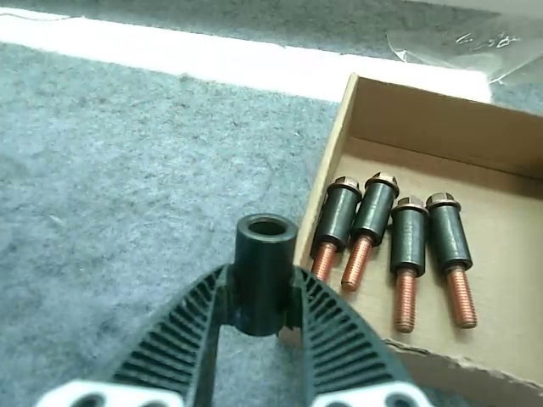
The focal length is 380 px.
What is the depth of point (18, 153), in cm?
24.8
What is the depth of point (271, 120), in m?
0.279
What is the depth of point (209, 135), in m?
0.266
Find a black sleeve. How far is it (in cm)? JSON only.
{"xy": [265, 245], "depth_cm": 11.0}
